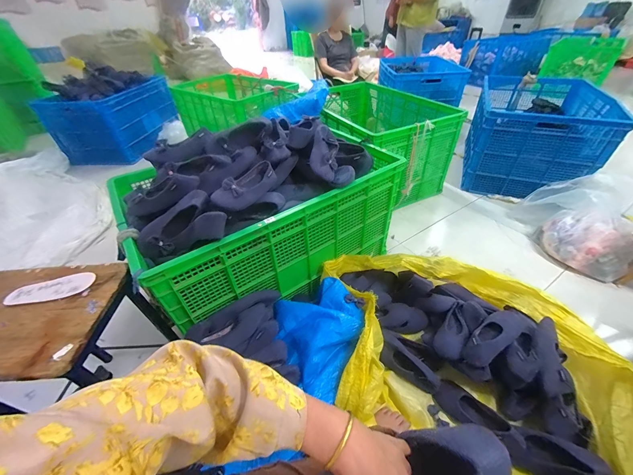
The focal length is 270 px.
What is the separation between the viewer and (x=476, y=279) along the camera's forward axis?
1080 millimetres

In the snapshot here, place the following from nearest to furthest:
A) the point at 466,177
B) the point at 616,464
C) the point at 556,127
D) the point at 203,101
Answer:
the point at 616,464 < the point at 556,127 < the point at 466,177 < the point at 203,101

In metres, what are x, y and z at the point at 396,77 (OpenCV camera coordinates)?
(0.732, -1.469, 2.447)

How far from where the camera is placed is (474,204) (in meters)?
1.776

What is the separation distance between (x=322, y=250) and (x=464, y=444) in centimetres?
81.7

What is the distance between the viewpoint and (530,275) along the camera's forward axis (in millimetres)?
1342

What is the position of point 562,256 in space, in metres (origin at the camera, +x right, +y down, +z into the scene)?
(1.210, 0.096, 1.309)

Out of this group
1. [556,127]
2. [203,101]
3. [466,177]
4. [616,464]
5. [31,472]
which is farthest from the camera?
[203,101]

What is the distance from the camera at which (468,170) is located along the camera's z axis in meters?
1.860

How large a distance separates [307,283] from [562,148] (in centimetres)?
167.4

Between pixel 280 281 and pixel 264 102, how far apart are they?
1793mm

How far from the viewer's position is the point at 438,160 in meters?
1.673

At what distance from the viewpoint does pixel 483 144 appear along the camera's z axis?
1.733 meters

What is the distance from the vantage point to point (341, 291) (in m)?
0.985

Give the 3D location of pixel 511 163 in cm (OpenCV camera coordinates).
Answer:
(123.2, -46.8, 168.4)

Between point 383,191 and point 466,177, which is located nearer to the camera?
point 383,191

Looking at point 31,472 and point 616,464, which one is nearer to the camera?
point 31,472

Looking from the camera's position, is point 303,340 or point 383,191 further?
point 383,191

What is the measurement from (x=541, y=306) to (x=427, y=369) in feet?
1.654

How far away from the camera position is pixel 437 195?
1.877m

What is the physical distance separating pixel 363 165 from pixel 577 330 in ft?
3.161

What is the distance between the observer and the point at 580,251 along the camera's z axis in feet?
4.134

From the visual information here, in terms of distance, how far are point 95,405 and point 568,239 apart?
175.9cm
